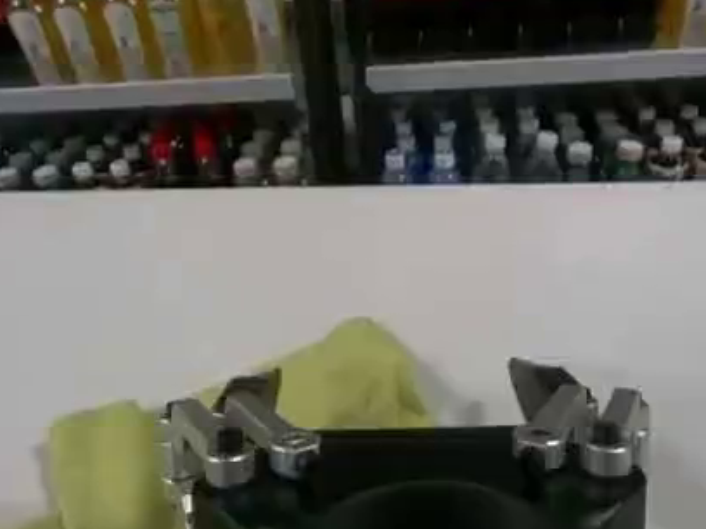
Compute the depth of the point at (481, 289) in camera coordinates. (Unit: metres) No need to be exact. Around 0.29 metres.
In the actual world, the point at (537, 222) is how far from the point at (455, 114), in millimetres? The distance is about 769 millimetres.
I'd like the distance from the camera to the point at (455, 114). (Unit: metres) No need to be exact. 1.06 metres from the camera.
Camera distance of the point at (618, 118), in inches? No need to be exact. I'd say 39 inches.
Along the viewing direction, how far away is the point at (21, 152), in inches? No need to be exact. Looks like 44 inches.
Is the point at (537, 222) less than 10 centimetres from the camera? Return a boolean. false
